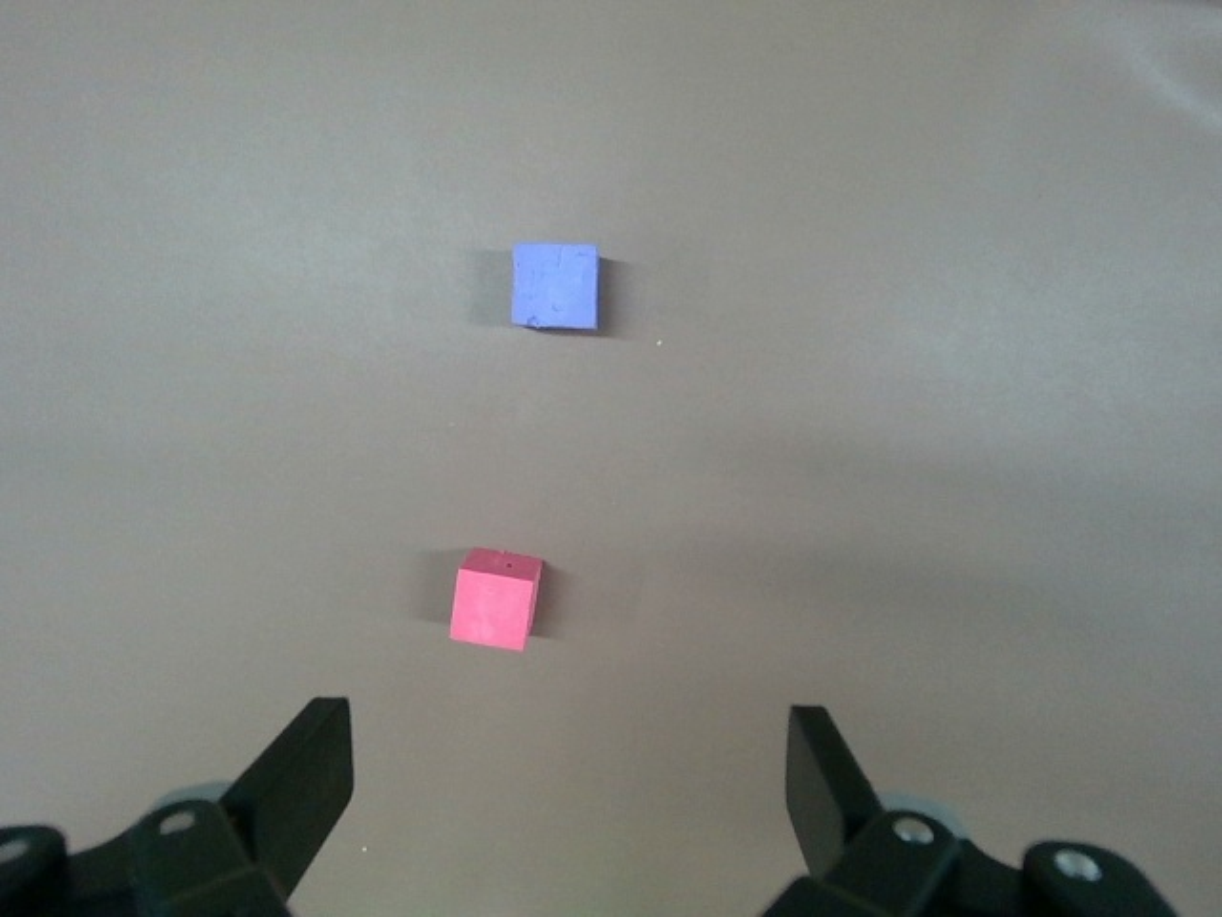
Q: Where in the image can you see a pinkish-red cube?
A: column 493, row 598
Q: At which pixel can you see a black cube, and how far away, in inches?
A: I can't answer that: there isn't a black cube in the photo.
